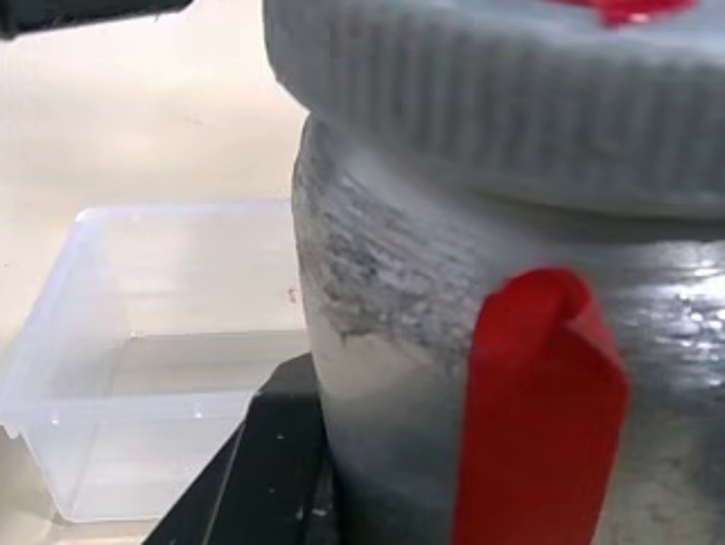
Of the surface at 84,245 and the jar at 588,516, the more distant from the viewpoint is the surface at 84,245.
Of the surface at 91,277 and the surface at 297,462, the more distant from the viewpoint is the surface at 91,277.
Of the surface at 687,412 and the surface at 168,338, the more distant from the viewpoint is the surface at 168,338.
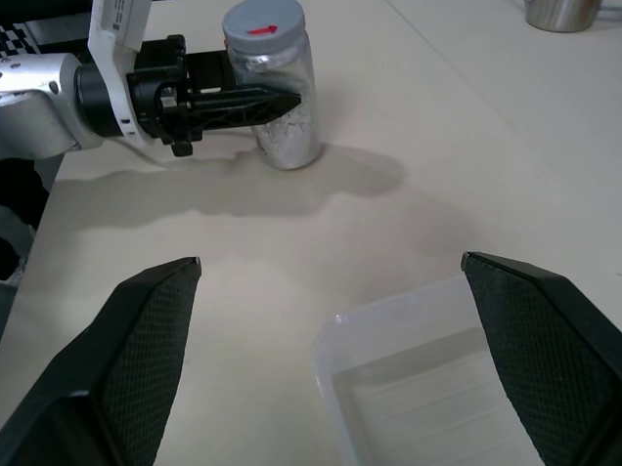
Of the jar at 288,142 and the surface at 555,286, the more distant from the viewpoint is the jar at 288,142.
Of the surface at 60,235 and the surface at 185,312, the more distant from the viewpoint is the surface at 60,235.
Of the surface at 132,72 and the surface at 590,331, the more distant from the viewpoint is the surface at 132,72.
